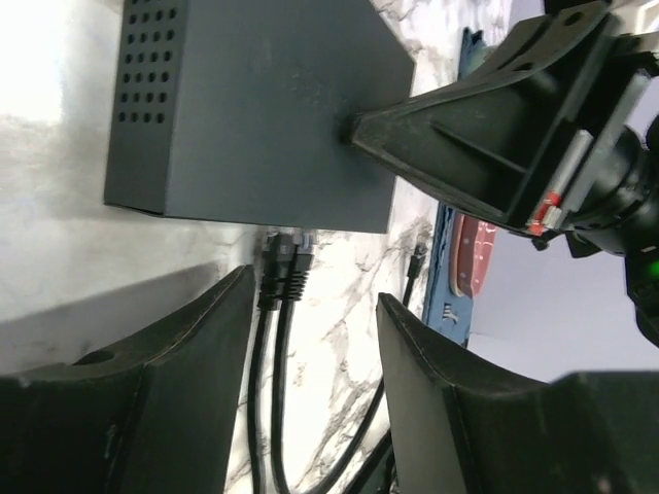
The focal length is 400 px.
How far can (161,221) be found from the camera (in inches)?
5.00

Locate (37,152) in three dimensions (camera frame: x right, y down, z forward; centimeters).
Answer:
(-6.9, -2.3, 9.3)

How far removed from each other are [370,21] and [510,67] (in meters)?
0.07

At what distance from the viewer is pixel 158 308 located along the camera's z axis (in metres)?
0.13

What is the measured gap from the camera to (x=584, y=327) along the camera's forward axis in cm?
67.6

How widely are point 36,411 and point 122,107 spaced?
0.09 m

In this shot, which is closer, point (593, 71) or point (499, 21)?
point (593, 71)

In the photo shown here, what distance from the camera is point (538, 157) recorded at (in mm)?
176

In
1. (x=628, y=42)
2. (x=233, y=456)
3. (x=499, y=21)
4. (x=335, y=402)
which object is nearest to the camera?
(x=233, y=456)

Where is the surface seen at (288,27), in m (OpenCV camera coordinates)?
(-0.014, -0.070, 0.125)

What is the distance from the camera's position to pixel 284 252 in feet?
0.53

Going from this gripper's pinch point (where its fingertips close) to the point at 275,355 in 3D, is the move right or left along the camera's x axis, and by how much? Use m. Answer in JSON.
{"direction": "left", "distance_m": 0.020}

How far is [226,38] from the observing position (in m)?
0.10

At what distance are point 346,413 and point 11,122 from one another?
272 millimetres

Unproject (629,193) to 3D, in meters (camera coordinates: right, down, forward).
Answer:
(0.151, -0.029, 0.203)

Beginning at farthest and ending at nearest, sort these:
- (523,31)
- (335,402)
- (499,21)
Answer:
(499,21)
(335,402)
(523,31)

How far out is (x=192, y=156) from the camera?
0.332ft

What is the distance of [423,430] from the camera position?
73 millimetres

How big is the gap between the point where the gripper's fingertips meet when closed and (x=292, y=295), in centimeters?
2.8

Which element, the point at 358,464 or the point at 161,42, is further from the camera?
the point at 358,464

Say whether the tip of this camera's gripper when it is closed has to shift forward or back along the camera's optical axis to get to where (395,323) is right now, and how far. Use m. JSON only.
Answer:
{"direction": "back", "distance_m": 0.040}

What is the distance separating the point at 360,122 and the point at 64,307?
118mm

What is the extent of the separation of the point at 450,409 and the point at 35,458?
0.159 feet

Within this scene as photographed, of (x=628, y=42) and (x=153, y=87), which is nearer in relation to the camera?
(x=153, y=87)

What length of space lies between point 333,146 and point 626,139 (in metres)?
0.15

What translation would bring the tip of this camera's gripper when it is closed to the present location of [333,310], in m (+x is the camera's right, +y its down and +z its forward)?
(0.007, 0.017, 0.100)

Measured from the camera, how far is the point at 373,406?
34.7 cm
